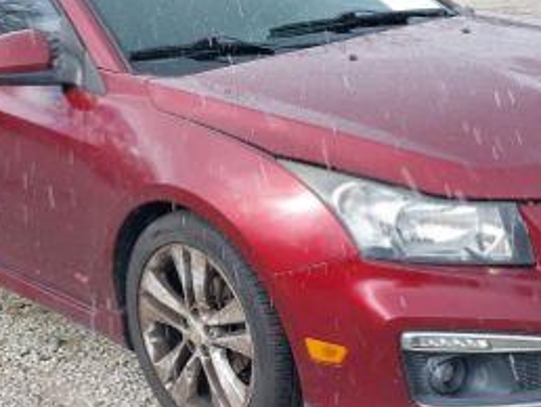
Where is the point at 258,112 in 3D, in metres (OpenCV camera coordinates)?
(-0.03, -0.26, 3.26)

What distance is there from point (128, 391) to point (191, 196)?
102cm

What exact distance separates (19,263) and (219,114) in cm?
123

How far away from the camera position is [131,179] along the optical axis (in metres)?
3.47

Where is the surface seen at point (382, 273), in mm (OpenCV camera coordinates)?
(286, 179, 2948)

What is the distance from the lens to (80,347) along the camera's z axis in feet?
14.3

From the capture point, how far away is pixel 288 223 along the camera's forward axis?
3047mm

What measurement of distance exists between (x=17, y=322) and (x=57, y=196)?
3.32ft

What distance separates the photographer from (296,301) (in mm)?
3042

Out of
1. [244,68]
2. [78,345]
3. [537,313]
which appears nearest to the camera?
[537,313]

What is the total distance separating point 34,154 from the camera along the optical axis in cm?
389

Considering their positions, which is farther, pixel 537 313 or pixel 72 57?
pixel 72 57

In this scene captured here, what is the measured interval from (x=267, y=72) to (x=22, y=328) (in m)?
1.69

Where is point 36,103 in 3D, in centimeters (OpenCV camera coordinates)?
(-79, -34, 388)

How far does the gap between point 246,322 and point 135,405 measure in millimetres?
833

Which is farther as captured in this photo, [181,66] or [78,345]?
[78,345]

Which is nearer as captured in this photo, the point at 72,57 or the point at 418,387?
the point at 418,387

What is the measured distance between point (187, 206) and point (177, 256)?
0.19m

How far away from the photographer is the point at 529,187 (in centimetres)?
298

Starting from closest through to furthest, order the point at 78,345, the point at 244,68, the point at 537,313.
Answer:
the point at 537,313, the point at 244,68, the point at 78,345

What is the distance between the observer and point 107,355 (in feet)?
14.0

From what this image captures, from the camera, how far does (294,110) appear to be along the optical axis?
3232mm

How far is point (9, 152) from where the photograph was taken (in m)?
4.03
